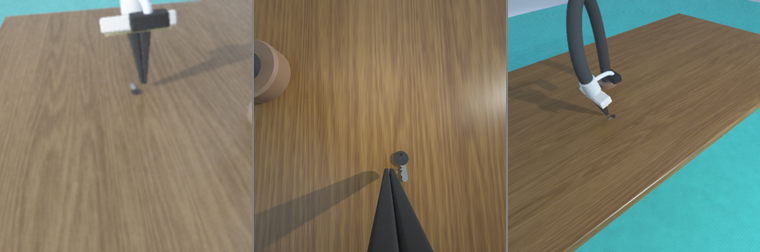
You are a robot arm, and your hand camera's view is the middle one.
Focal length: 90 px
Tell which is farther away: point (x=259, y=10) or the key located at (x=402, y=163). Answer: point (x=259, y=10)
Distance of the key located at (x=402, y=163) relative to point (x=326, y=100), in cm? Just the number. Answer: 14.3
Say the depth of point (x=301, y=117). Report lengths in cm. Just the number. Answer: 14.1
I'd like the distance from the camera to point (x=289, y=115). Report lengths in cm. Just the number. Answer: 14.3
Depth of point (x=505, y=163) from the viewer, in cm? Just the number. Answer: 12.2
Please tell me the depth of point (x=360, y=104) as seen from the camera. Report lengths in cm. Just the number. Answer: 13.8
